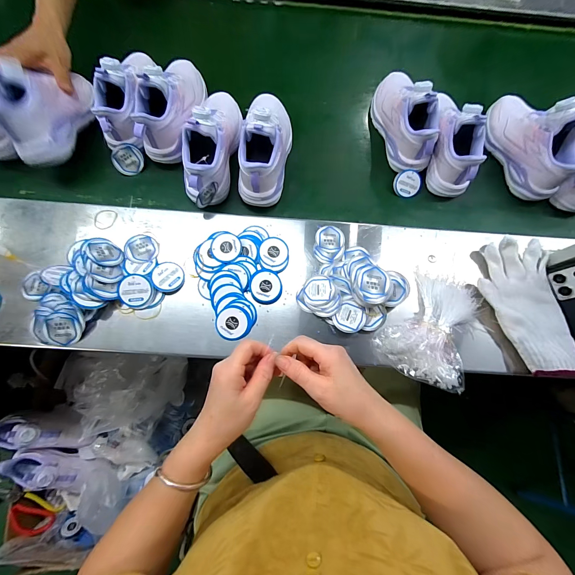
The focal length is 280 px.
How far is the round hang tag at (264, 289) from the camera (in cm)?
44.0
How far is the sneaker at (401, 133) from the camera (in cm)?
51.1
